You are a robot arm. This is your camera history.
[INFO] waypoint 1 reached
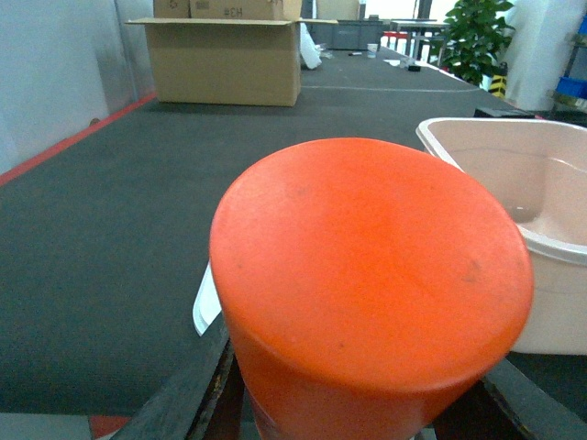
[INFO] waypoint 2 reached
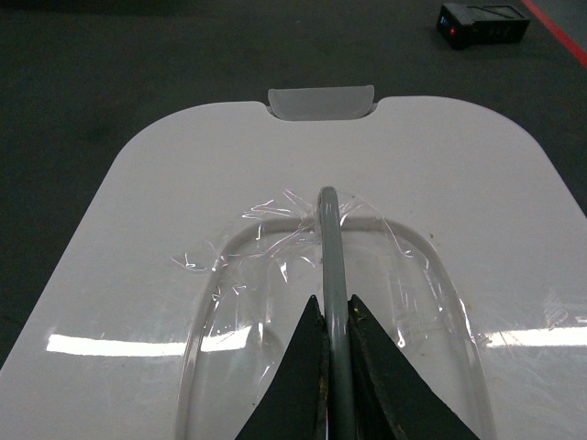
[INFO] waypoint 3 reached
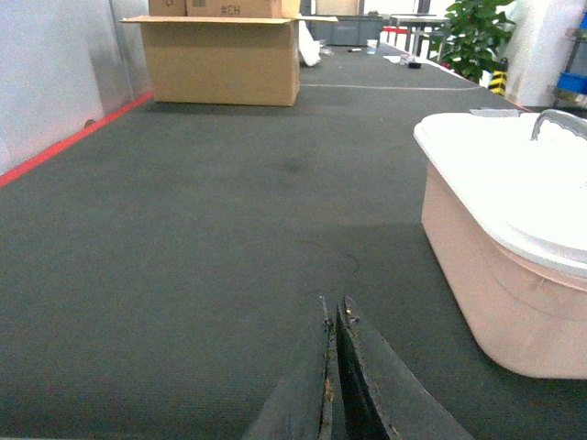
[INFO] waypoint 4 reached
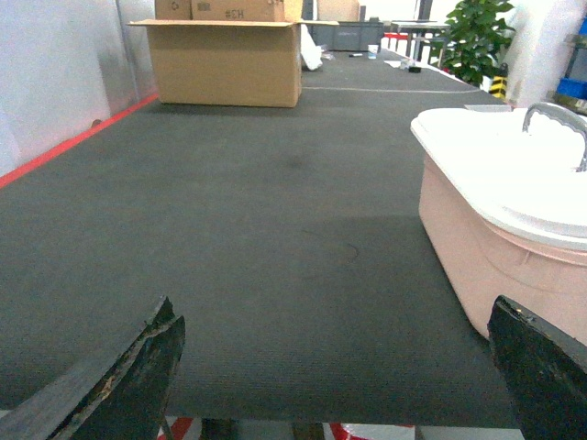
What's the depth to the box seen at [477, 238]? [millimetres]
343 millimetres
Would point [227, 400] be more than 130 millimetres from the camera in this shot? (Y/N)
Y
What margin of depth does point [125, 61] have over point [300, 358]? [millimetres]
850 millimetres
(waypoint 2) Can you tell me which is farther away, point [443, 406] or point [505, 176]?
point [505, 176]
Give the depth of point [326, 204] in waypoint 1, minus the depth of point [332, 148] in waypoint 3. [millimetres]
-796 millimetres
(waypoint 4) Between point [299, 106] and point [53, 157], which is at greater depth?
point [299, 106]
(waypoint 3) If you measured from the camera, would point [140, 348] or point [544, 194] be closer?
point [544, 194]
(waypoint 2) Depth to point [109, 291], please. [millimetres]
141 millimetres
